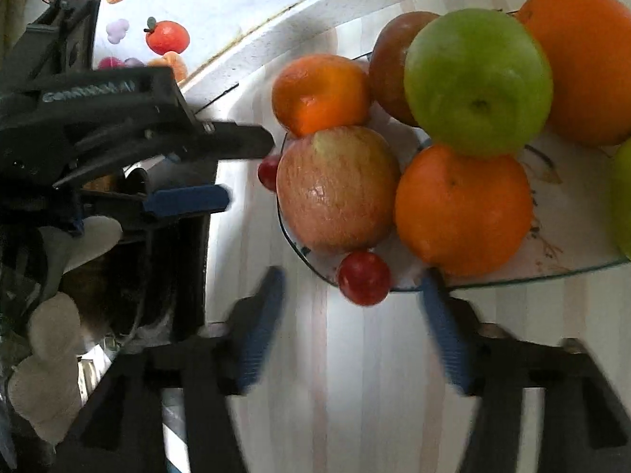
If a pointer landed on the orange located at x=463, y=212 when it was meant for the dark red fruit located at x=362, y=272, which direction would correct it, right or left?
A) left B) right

A)

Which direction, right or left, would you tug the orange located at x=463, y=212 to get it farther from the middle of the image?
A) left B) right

B)

